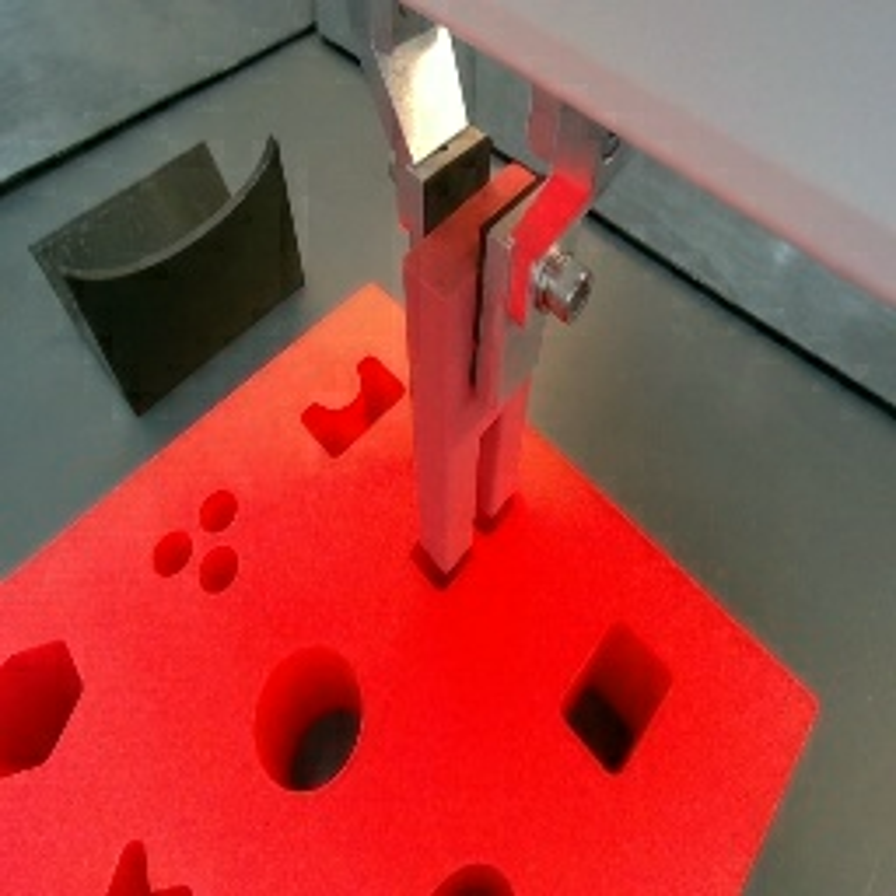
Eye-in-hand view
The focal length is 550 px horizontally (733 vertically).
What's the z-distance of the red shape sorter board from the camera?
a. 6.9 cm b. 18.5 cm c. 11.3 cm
b
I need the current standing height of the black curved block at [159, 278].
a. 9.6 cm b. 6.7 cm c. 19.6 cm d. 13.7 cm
b
